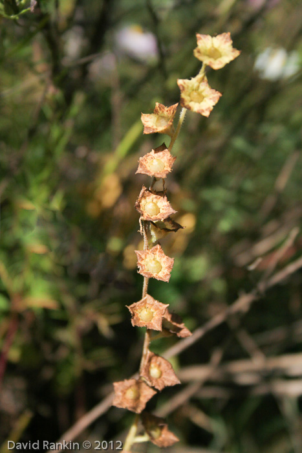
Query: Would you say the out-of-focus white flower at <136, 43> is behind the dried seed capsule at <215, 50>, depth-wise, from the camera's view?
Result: Yes
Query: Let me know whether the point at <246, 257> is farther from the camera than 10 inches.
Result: No
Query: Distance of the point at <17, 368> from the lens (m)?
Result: It's 0.174 metres away.
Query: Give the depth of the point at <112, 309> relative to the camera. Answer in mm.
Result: It's about 180 millimetres away.
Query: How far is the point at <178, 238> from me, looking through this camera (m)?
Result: Maybe 0.184 metres.
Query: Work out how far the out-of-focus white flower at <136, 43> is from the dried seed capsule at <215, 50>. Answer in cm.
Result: They're about 16.1 centimetres apart.
